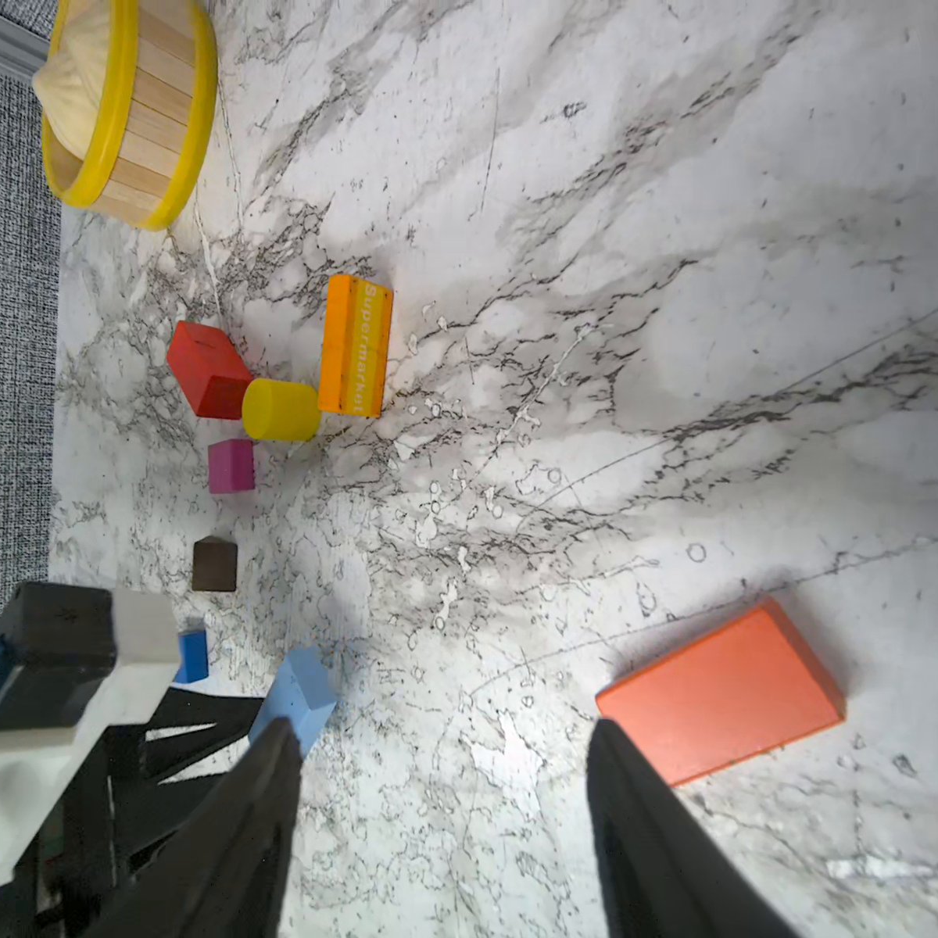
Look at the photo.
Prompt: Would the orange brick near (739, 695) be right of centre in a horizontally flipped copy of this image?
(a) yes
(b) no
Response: (b)

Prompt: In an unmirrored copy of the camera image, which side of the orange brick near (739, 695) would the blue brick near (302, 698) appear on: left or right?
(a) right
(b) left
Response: (b)

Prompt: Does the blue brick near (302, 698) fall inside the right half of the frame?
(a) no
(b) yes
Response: (a)

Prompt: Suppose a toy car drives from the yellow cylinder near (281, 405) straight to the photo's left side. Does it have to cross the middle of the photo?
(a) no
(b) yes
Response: (a)

